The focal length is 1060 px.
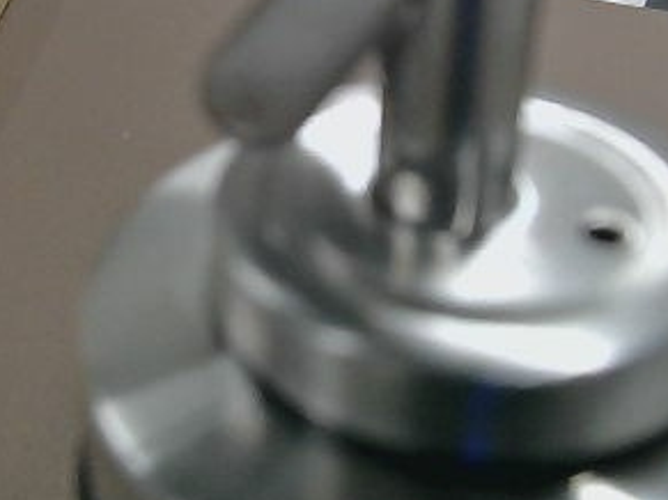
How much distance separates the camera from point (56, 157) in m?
0.350

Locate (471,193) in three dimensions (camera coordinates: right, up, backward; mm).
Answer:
(17, 7, -133)

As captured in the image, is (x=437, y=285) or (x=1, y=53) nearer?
(x=437, y=285)

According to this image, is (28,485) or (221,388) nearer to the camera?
(221,388)

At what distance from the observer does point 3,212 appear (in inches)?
12.92

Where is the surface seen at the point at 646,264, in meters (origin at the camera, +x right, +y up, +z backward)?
(0.039, -0.002, -0.136)

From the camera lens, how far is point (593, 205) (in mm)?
145

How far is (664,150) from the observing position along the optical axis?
157mm

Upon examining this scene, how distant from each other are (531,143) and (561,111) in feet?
0.042

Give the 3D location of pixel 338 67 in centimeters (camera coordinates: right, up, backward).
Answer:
(0.0, 2.0, -11.3)

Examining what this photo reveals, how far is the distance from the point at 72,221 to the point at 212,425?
208 mm

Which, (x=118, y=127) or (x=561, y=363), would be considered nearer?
(x=561, y=363)

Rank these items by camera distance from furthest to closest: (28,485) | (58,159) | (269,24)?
(58,159)
(28,485)
(269,24)

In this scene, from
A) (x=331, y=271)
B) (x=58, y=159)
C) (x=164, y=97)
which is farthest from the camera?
(x=164, y=97)

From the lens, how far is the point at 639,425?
5.07 inches

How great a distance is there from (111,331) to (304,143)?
38mm

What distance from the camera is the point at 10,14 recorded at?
40.4 cm

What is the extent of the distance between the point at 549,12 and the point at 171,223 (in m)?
0.336

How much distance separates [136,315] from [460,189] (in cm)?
4.9

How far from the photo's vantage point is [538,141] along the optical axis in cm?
15.6

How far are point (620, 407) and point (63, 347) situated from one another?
0.659 feet

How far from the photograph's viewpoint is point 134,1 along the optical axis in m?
0.424

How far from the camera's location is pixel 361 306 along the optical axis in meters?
0.130
